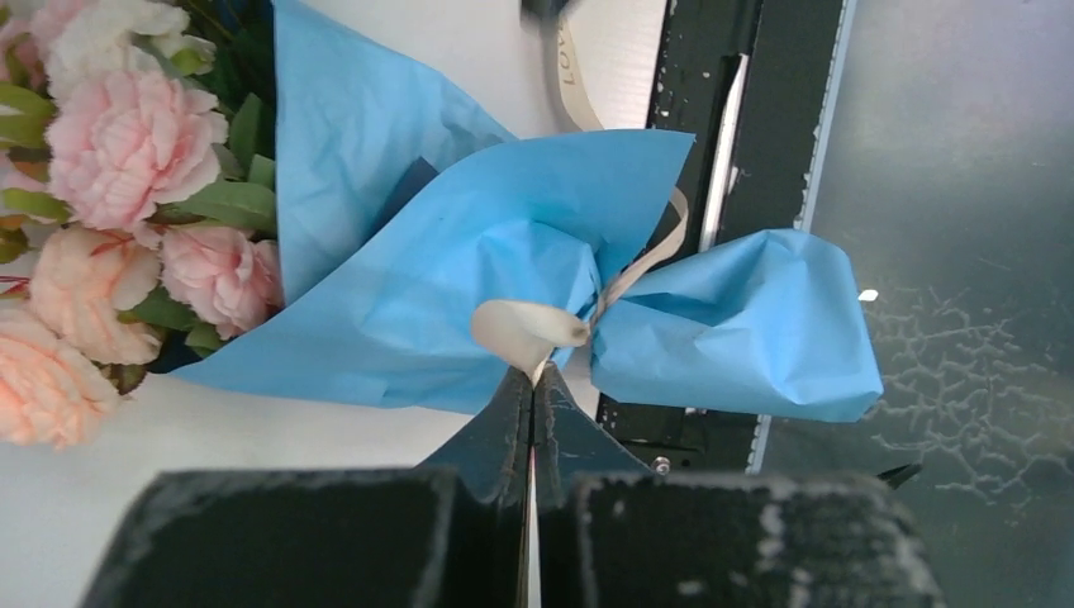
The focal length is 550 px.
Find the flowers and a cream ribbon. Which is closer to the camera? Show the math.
Flowers: pixel (120, 139), depth ~ 21.2 cm
Cream ribbon: pixel (526, 332), depth ~ 14.1 cm
Compare the depths: 14.1 < 21.2
Closer to the camera: cream ribbon
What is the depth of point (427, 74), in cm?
29.9
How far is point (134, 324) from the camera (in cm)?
27.9
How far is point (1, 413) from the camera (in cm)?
25.4
